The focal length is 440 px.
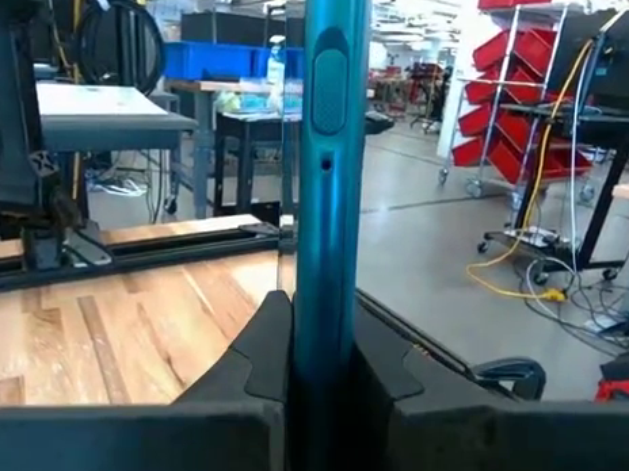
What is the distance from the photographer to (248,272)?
689 millimetres

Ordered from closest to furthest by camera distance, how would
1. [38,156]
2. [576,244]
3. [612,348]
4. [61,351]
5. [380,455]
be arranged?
1. [380,455]
2. [61,351]
3. [38,156]
4. [612,348]
5. [576,244]

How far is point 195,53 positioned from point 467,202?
9.105ft

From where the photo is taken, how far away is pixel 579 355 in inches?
79.86

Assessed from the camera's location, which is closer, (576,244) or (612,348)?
(612,348)

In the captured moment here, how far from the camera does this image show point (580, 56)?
7.492ft

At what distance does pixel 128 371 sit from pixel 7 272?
0.274 m

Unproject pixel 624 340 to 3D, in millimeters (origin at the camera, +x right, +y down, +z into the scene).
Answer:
(1450, 495, 2202)

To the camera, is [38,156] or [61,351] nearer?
[61,351]

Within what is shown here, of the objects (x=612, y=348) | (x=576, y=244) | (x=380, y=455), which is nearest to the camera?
(x=380, y=455)

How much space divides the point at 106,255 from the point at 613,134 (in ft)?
7.713

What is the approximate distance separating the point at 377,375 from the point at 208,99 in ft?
8.958

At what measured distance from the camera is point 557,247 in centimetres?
273.4

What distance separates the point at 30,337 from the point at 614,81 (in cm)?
259.1

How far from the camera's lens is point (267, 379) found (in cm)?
6.2

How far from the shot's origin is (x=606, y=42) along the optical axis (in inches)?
87.15

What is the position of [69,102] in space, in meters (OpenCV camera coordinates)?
(-0.556, -0.304, 0.945)

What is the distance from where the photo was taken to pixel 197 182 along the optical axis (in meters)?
2.754

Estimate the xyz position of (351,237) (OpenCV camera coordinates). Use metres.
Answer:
(0.006, 0.000, 0.072)

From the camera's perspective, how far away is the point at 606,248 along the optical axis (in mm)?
2951

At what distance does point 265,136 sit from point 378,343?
7.623 ft

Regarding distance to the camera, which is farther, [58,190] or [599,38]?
[599,38]

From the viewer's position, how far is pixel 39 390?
0.397 m
